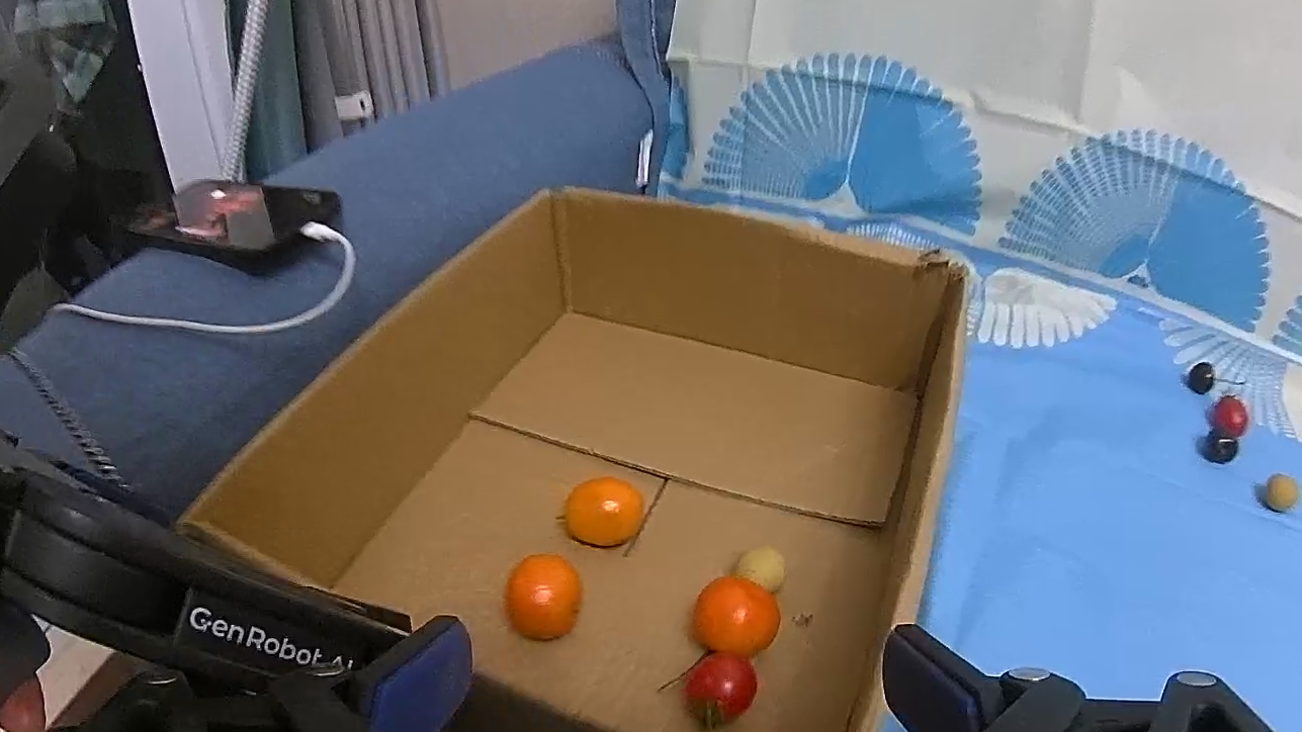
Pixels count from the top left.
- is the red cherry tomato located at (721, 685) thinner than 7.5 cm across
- yes
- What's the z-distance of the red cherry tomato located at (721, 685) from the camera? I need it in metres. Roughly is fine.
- 0.30 m
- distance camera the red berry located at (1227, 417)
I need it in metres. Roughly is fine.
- 0.48 m
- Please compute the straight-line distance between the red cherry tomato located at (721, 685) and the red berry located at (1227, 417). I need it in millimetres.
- 461 mm
